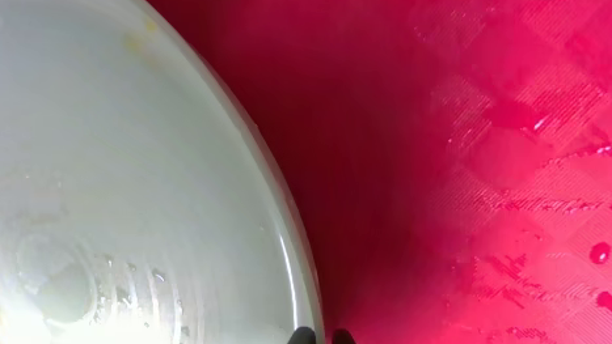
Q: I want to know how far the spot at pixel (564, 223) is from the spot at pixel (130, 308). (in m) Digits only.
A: 0.112
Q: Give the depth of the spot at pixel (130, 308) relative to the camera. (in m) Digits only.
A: 0.121
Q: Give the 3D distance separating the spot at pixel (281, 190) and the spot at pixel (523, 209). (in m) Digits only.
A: 0.051
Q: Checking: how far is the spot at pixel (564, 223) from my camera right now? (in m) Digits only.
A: 0.079
